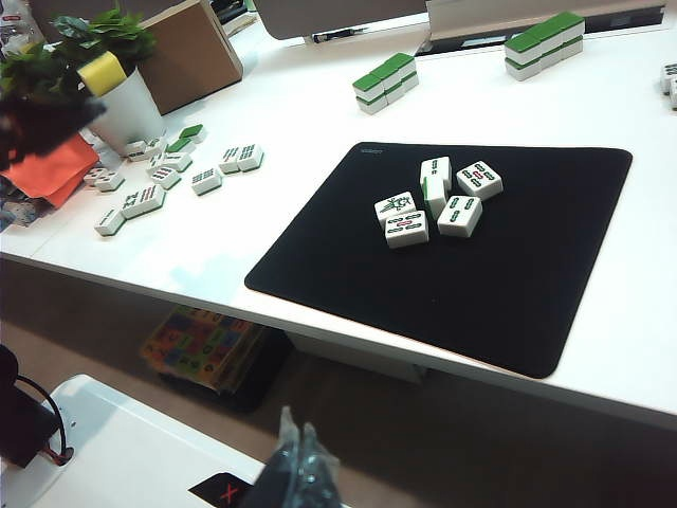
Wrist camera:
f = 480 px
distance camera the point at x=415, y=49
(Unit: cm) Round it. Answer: 88
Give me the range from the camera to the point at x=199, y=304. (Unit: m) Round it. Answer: 0.61
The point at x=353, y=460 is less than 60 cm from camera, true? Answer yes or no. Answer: no
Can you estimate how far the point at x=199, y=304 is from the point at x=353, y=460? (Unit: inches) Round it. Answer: 30
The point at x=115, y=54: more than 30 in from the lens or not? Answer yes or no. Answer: yes
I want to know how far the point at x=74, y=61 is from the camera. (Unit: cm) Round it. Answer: 92
